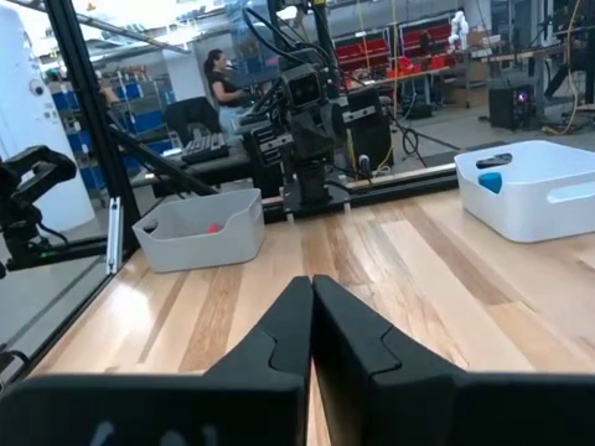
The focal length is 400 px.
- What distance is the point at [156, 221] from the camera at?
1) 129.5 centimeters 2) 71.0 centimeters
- 2
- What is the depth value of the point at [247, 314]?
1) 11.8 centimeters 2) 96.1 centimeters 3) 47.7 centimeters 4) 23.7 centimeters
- 3
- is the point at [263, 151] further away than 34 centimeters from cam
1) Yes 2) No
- 1
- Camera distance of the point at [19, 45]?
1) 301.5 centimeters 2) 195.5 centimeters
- 1
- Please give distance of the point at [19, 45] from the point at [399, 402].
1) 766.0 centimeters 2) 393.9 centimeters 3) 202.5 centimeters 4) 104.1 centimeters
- 2
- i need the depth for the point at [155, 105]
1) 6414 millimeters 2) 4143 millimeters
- 2
